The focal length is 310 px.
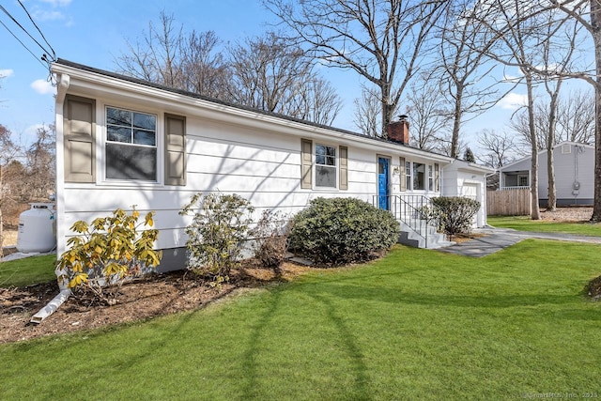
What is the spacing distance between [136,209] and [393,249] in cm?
638

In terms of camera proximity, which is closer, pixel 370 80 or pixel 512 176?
pixel 370 80

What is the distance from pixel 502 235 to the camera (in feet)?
39.5

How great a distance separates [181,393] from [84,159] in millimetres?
4142

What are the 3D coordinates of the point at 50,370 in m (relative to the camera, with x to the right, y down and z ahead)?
(-2.29, 1.55, 2.84)

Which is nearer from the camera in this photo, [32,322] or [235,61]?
[32,322]

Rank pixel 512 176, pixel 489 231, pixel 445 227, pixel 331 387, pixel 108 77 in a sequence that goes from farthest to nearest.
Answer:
pixel 512 176 > pixel 489 231 > pixel 445 227 > pixel 108 77 > pixel 331 387

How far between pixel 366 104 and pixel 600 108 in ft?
75.1

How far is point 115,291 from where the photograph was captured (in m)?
4.87

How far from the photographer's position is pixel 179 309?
436cm

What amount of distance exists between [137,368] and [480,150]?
48985 millimetres

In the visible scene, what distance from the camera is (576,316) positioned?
3850mm

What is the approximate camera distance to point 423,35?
7.38 meters

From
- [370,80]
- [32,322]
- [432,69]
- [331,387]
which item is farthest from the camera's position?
[370,80]

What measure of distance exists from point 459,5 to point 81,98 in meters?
6.82

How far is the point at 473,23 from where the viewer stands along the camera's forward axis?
5488 mm

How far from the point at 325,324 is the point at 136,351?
2.07 m

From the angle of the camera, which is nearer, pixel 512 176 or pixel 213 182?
pixel 213 182

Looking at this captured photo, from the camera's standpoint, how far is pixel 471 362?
2844 millimetres

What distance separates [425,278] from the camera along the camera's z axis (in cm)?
578

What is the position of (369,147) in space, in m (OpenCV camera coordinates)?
(2.19, -1.67, 9.85)

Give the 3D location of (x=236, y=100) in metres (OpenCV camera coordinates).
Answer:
(-4.53, -7.01, 21.91)

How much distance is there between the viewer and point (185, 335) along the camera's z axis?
353cm
